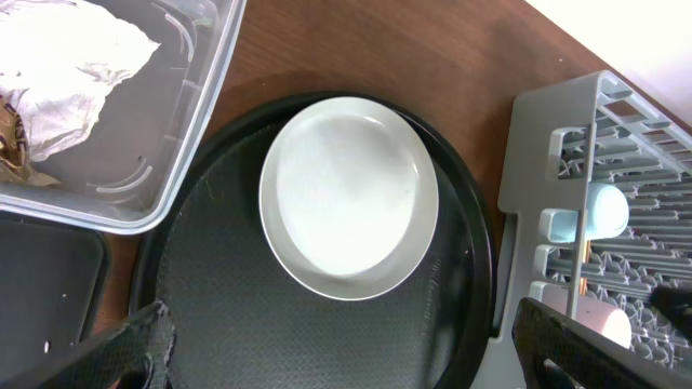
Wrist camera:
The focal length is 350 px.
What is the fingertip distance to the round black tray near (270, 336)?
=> My estimate: 9.2 inches.
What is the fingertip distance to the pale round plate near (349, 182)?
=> My estimate: 10.0 inches.
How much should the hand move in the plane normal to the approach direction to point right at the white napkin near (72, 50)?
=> The in-plane displacement from the gripper axis to the white napkin near (72, 50) amounts to 6.9 inches left and 2.3 inches up.
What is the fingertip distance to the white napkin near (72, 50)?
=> My estimate: 9.9 inches.
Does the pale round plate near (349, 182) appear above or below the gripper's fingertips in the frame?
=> In the frame, the pale round plate near (349, 182) is above the gripper's fingertips.
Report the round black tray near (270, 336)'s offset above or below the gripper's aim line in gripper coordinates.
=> Move 6.7 inches down.
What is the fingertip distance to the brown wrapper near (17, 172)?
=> My estimate: 8.7 inches.
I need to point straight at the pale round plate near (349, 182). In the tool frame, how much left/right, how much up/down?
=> Move the gripper 0.1 inches right and 2.7 inches down.
